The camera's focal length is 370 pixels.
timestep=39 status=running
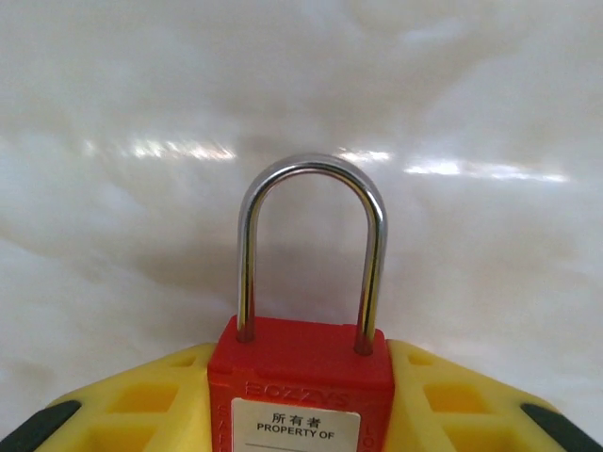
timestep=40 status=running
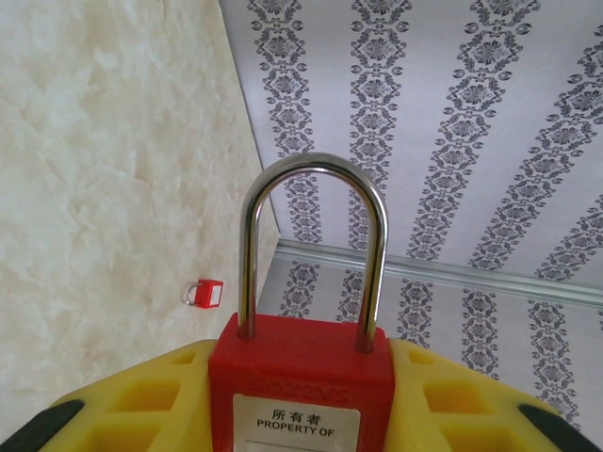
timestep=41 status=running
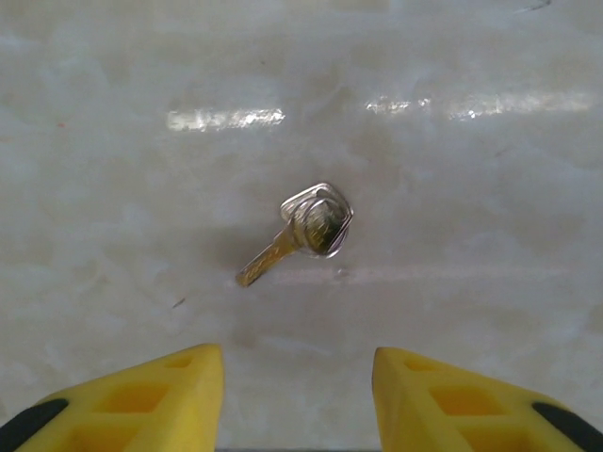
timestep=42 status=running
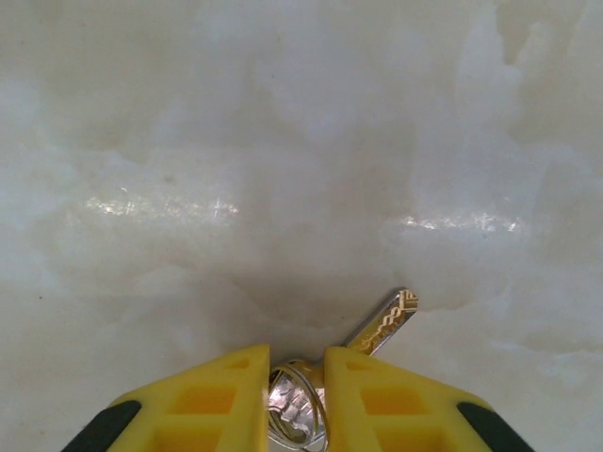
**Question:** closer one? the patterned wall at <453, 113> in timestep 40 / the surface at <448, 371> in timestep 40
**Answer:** The surface at <448, 371> in timestep 40

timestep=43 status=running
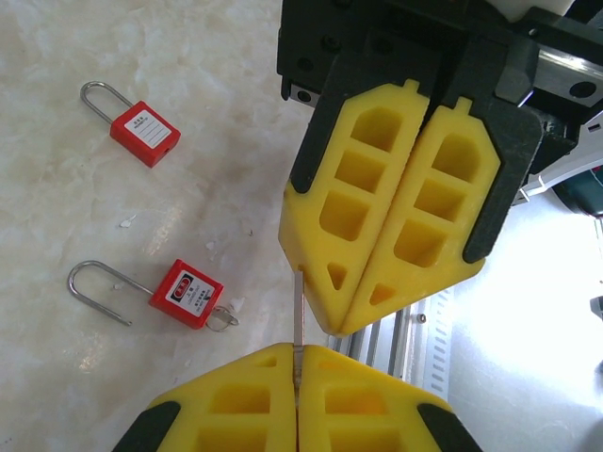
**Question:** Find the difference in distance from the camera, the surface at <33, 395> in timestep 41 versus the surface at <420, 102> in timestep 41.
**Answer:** 4.8 cm

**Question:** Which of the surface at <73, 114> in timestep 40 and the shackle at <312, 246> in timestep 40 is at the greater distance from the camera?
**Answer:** The shackle at <312, 246> in timestep 40

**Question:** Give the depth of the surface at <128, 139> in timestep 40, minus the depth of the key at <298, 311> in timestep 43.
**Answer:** 24.8 cm

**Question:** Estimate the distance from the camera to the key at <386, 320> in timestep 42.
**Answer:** 9.3 cm

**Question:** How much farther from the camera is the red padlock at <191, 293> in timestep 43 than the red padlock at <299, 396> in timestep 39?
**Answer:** 21.6 cm

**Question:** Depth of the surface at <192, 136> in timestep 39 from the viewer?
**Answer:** 8.8 cm

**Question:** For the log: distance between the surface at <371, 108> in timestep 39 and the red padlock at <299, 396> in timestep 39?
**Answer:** 6.6 cm

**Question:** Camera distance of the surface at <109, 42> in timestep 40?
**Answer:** 30.5 cm

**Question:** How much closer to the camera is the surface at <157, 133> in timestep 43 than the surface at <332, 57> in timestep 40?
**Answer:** 18.1 cm

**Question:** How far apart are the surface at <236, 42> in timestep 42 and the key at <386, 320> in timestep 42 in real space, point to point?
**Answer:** 7.4 cm

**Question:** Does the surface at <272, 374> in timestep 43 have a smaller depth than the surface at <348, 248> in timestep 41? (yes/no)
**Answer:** Yes

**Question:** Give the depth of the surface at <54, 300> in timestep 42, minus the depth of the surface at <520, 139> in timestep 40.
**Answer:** -44.7 cm

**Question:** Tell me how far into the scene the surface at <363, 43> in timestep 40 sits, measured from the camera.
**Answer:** 47.8 cm

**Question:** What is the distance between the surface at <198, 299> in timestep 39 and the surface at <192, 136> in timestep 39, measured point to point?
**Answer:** 4.2 cm

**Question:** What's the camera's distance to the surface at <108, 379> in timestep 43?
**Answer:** 26.1 cm

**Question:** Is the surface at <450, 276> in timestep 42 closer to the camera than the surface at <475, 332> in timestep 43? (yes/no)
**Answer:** Yes

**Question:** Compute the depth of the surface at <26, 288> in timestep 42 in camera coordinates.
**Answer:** 8.9 cm

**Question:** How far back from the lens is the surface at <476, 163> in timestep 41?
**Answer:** 12.7 cm

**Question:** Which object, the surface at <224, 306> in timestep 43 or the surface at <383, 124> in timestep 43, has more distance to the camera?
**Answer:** The surface at <224, 306> in timestep 43

